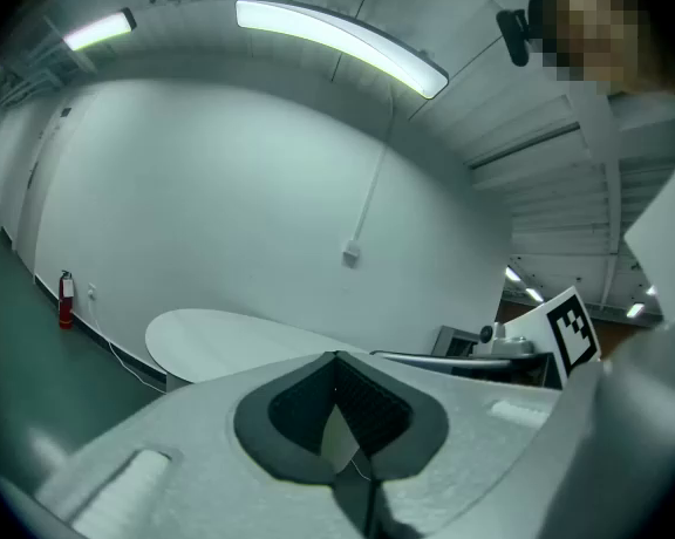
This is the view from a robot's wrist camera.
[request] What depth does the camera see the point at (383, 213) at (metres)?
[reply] 1.07
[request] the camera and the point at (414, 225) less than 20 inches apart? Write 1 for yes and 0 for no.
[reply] 0
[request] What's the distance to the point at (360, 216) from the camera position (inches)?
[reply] 41
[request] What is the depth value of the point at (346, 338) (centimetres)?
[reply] 106
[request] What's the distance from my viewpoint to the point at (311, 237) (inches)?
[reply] 39
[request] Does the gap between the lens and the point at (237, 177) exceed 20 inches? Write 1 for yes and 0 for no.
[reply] 1
